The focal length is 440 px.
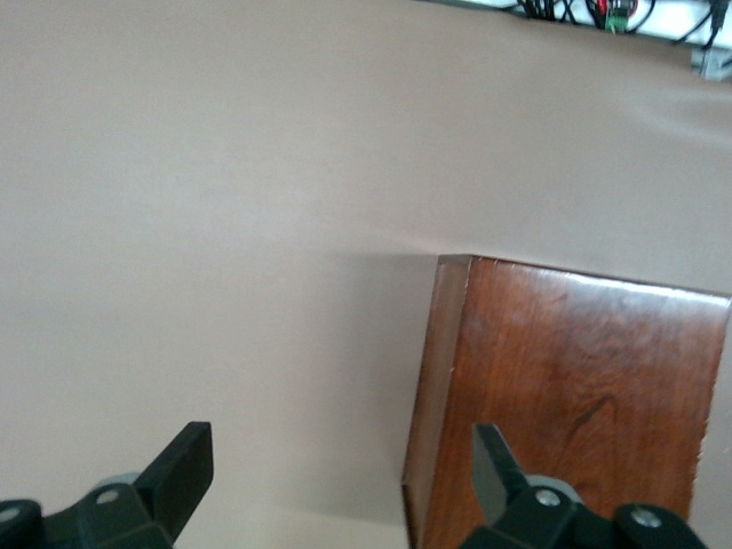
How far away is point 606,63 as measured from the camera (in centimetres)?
62.3

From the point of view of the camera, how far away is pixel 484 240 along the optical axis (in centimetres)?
63.4

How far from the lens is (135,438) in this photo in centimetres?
65.0

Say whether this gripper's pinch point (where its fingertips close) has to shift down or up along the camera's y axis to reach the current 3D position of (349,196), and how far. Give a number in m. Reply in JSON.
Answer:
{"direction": "up", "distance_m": 0.181}

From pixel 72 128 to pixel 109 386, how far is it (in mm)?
377

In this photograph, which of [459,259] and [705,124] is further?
[705,124]

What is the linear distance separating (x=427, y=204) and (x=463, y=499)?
380 mm

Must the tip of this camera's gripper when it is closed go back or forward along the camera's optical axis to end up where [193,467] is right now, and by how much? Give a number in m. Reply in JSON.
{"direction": "back", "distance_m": 0.026}

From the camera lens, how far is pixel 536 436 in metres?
0.43

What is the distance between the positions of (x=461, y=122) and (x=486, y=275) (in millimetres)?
299

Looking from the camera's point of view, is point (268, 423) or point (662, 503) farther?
point (268, 423)

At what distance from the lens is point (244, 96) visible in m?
0.63

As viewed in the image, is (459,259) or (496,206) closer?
(459,259)

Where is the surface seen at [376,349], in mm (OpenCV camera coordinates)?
(10, 101, 642)

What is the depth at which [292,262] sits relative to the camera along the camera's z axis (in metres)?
0.64

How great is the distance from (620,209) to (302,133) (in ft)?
1.53

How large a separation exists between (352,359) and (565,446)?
306mm

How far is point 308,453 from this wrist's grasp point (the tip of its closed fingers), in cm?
52.9

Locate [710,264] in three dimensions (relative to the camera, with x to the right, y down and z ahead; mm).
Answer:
(493, -21, 634)

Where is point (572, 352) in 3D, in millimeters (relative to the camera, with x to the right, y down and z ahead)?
(196, 71, 427)

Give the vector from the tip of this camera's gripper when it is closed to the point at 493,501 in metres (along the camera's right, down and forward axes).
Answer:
(0.046, 0.001, -0.038)

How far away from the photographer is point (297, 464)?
651mm

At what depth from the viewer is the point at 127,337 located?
25.38 inches

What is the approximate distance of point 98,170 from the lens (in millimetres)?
634

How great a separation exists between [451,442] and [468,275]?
0.17 m
